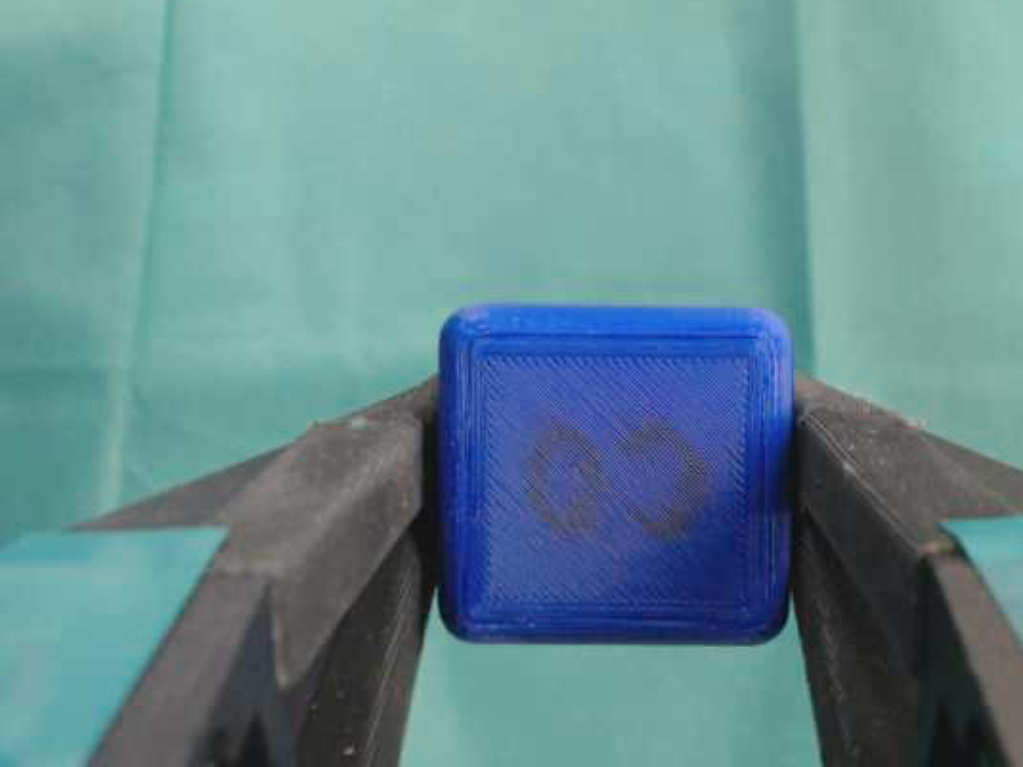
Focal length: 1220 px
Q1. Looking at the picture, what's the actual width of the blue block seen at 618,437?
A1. 40 millimetres

